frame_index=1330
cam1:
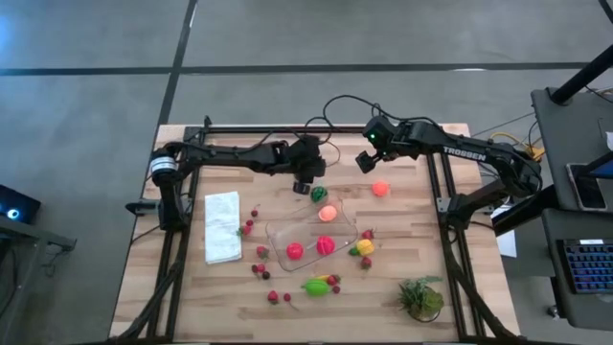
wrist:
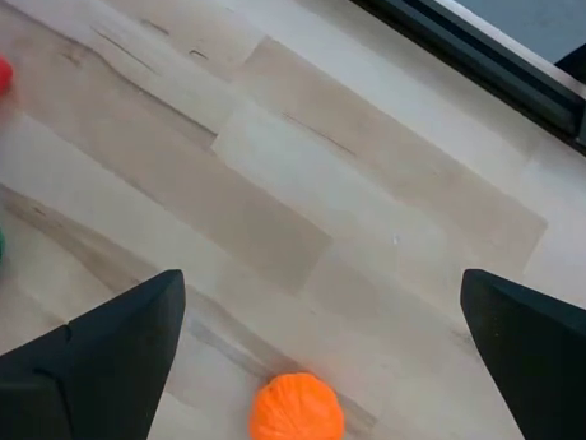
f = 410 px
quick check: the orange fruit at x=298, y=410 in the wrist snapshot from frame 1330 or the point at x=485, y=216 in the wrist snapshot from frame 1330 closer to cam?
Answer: the orange fruit at x=298, y=410 in the wrist snapshot from frame 1330
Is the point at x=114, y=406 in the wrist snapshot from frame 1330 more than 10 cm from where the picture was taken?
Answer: no
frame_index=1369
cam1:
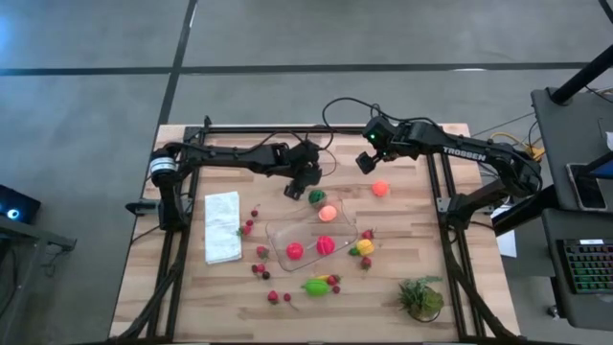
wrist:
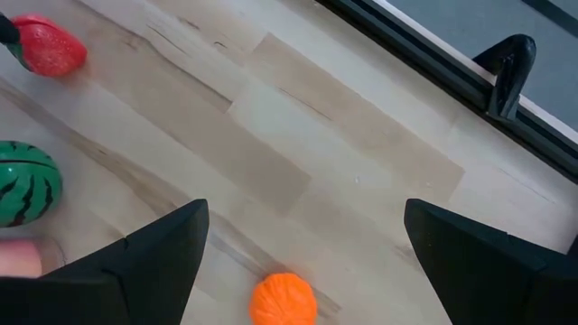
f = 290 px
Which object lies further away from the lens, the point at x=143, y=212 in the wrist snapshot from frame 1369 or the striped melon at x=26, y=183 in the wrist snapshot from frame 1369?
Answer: the point at x=143, y=212 in the wrist snapshot from frame 1369
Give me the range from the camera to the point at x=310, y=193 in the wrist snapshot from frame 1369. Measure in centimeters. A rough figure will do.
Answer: 26 cm
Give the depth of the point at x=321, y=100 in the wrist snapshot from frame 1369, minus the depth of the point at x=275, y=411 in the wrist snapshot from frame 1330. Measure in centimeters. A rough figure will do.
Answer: 5 cm
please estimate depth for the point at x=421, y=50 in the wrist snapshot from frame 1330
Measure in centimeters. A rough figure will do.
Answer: 28 cm
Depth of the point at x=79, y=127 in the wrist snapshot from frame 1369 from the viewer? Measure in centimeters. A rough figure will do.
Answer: 25 cm
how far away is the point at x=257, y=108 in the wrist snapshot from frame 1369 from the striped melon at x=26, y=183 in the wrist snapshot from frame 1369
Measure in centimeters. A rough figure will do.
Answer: 18 cm
